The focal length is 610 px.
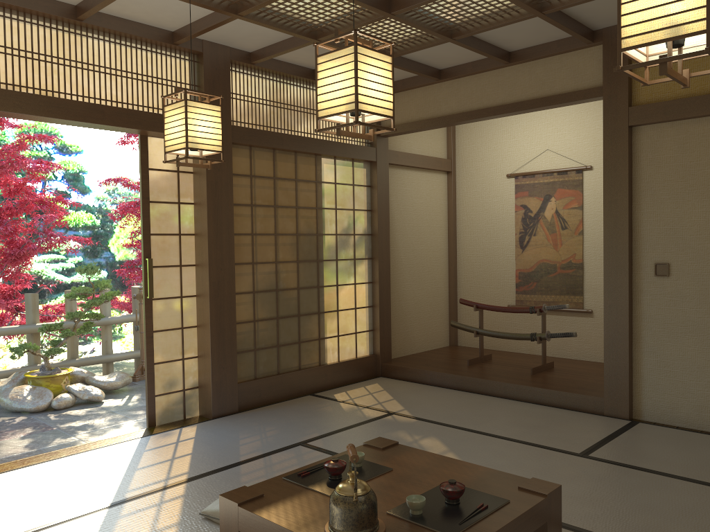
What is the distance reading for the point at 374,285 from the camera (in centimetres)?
640

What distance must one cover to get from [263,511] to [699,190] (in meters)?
3.74

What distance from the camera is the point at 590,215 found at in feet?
20.6

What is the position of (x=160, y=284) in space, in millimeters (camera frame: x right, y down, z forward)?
(-1513, 143, 4784)

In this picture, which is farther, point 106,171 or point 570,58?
point 106,171

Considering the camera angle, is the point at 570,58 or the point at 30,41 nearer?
the point at 30,41

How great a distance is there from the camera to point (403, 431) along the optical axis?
4.48m

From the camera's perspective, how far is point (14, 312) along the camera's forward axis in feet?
23.7

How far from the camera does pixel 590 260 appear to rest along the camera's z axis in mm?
6282

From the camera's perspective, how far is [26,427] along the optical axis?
16.8 ft

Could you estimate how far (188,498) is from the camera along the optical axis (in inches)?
131

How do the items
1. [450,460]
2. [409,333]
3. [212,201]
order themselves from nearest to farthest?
[450,460], [212,201], [409,333]

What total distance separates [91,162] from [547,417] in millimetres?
8704

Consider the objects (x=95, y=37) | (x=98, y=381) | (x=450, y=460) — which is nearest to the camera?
(x=450, y=460)

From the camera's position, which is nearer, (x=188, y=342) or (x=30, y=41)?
(x=30, y=41)

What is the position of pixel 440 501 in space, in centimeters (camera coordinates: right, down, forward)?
(34, 93, 241)

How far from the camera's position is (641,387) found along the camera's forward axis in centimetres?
468

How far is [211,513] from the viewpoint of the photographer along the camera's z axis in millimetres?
3049

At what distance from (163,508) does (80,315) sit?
344 centimetres

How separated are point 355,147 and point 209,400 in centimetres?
279

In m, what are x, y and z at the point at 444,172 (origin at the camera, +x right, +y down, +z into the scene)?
(1.07, -1.11, 7.32)

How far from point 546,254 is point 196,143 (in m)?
4.52

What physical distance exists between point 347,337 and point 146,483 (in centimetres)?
288
